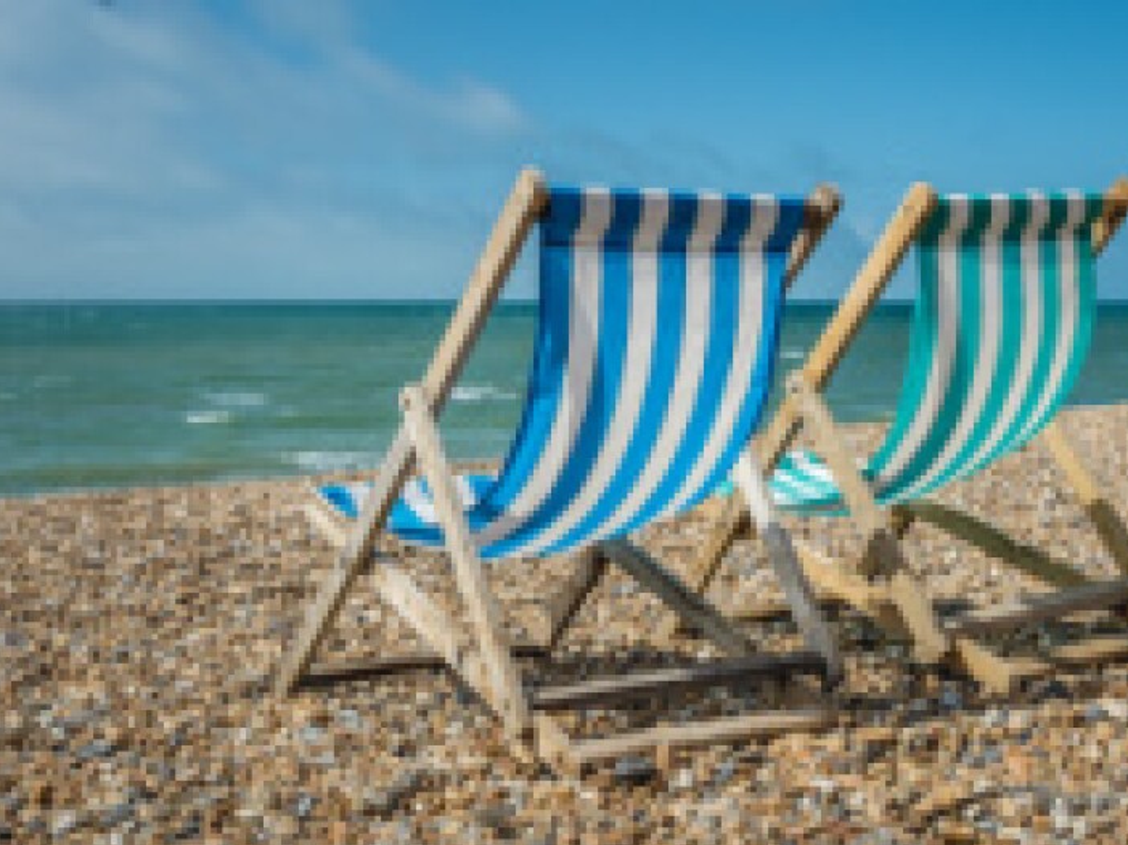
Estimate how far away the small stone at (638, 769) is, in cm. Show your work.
Edges: (612, 771), (658, 770)
Real span ≈ 11.4 cm
Span in pixels = √((658 − 612)² + (771 − 770)²) = 46 px
Focal length ≈ 1350 px
Distance = focal length × real span ÷ span in pixels = 1350 × 11.4 ÷ 46 = 334.6 cm
